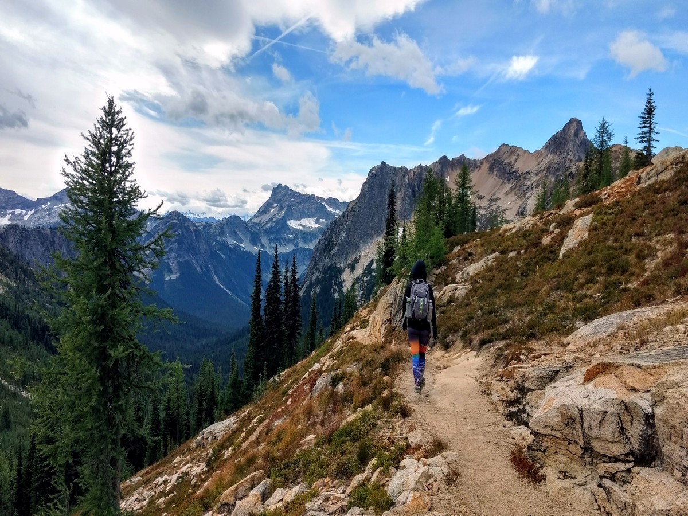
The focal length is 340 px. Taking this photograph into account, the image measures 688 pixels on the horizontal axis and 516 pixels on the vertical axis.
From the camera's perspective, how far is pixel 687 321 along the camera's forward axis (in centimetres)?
790

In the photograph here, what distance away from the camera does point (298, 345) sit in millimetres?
72562

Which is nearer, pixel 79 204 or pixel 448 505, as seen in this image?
pixel 448 505

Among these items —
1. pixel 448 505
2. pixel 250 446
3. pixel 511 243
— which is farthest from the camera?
pixel 511 243

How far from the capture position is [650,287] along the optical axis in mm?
11406

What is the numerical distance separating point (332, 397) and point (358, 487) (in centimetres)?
666

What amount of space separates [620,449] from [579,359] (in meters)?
3.54

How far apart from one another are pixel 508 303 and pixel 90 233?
19377 millimetres

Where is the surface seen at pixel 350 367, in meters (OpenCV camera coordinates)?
(0.35, 5.78, 17.69)

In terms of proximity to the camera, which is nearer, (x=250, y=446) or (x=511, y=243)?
(x=250, y=446)

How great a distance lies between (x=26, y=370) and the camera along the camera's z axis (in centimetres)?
1397

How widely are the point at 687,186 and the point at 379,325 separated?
19.2 meters

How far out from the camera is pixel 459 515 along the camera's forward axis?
5.54 m

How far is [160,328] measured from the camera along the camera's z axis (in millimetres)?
14703

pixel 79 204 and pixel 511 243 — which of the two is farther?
pixel 511 243

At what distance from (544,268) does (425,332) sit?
1202cm

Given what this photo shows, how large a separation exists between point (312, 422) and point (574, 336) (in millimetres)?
9403

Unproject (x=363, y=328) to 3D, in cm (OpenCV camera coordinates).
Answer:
(184, 674, 3228)

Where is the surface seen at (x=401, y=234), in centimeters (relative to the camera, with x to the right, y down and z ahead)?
(732, -302, 4272)

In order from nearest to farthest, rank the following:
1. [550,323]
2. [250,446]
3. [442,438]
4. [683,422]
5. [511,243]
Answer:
[683,422]
[442,438]
[550,323]
[250,446]
[511,243]

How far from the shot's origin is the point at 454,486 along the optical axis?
6.24m

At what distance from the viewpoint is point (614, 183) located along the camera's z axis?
90.6ft

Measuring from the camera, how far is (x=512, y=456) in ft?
23.0
